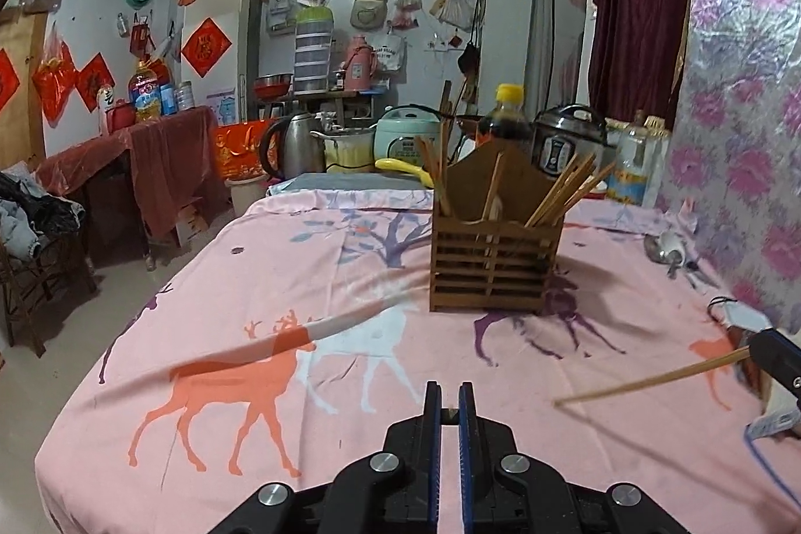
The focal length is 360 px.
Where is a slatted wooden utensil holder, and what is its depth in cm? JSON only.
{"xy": [488, 262], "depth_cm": 40.8}
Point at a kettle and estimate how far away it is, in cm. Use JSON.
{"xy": [300, 154], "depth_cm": 96.5}
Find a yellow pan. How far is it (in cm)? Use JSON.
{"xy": [391, 165], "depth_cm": 90.9}
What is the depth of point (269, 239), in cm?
55.8
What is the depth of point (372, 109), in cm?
199.5
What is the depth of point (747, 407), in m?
0.303
